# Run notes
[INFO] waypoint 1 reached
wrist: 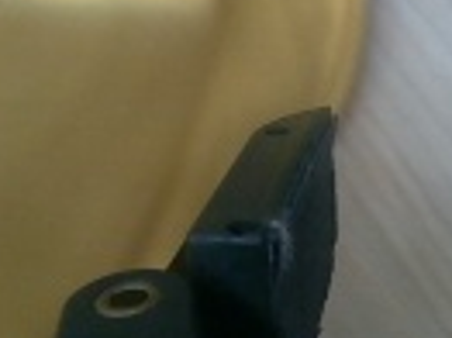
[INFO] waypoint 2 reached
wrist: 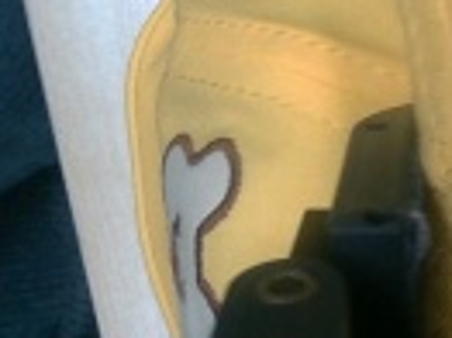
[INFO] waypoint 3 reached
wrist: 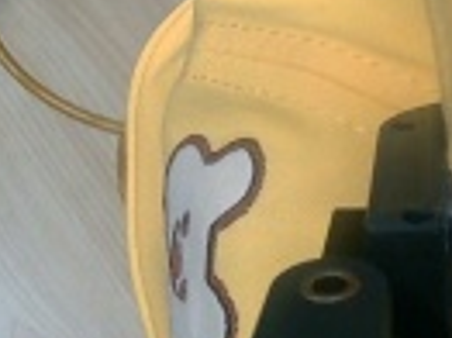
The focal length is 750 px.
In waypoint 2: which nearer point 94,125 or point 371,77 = point 371,77
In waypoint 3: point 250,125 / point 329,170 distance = 0.7 in
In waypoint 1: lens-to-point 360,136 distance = 6.8 in
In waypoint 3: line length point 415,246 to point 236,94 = 2.4 in
